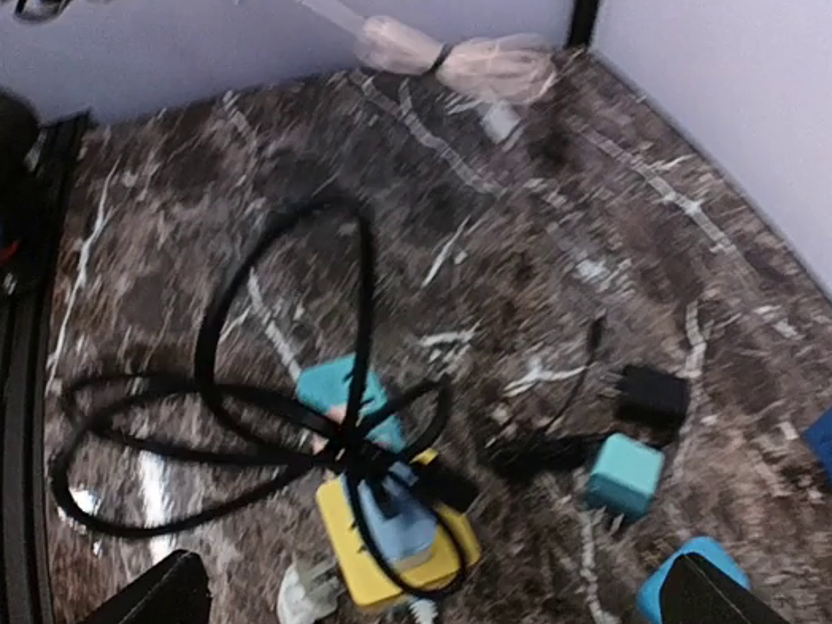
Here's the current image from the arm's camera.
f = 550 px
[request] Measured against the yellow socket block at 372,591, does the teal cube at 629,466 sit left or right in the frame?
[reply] right
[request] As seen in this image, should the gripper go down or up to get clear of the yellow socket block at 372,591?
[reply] up
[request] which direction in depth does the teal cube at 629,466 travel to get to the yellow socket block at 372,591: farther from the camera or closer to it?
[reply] closer
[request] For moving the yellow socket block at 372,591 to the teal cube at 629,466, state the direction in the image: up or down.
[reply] up
